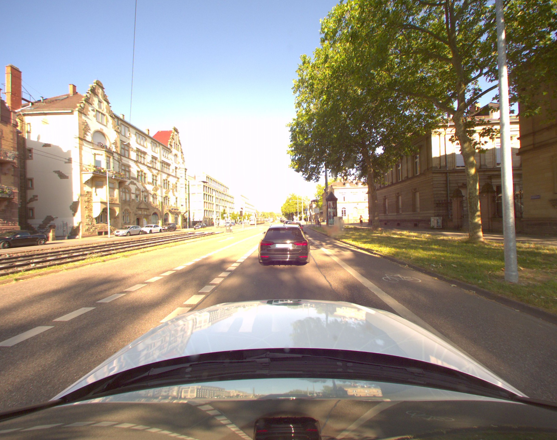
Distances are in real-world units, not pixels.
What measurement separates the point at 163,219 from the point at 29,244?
2780cm

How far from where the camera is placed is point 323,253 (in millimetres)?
9966

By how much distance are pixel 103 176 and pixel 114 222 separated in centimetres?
705

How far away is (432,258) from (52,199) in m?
39.7

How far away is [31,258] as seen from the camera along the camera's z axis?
10.6 metres

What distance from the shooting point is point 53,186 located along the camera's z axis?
1081 inches

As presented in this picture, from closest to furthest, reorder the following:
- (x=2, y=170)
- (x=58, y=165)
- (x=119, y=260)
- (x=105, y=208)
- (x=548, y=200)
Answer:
(x=119, y=260) < (x=548, y=200) < (x=2, y=170) < (x=58, y=165) < (x=105, y=208)

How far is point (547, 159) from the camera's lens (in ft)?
35.9

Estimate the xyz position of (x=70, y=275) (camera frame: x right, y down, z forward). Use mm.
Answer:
(-6061, 1603, 6317)

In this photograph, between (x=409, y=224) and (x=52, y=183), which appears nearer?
(x=409, y=224)

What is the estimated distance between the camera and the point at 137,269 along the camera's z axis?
23.1ft

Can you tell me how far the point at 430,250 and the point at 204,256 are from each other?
30.3ft

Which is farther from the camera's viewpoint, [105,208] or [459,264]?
[105,208]

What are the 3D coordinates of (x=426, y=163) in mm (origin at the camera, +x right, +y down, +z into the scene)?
(14566, -5435, 20607)

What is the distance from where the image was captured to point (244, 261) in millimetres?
8239

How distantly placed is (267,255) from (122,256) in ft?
21.7

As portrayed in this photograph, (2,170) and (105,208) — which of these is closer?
(2,170)

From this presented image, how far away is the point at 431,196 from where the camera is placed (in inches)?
788

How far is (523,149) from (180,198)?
56334mm

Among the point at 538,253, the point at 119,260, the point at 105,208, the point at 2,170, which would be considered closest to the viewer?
the point at 538,253

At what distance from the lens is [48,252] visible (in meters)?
13.4

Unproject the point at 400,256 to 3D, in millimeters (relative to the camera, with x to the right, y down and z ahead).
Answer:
(4456, 1317, 7667)

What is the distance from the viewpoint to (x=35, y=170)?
1083 inches
